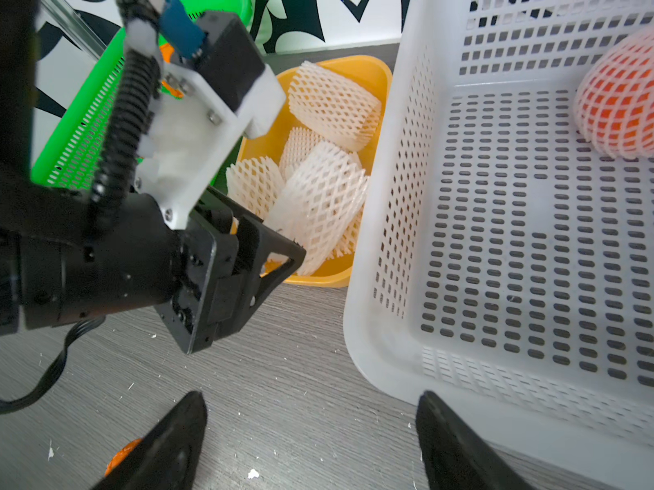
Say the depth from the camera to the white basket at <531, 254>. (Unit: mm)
249 millimeters

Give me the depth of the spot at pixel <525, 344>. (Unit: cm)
22.7 centimeters

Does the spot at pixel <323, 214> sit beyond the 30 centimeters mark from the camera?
no

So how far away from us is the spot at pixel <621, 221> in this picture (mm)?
238 millimeters

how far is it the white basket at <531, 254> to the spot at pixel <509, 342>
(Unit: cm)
7.5 centimeters

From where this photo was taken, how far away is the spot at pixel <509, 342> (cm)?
23.1 centimeters

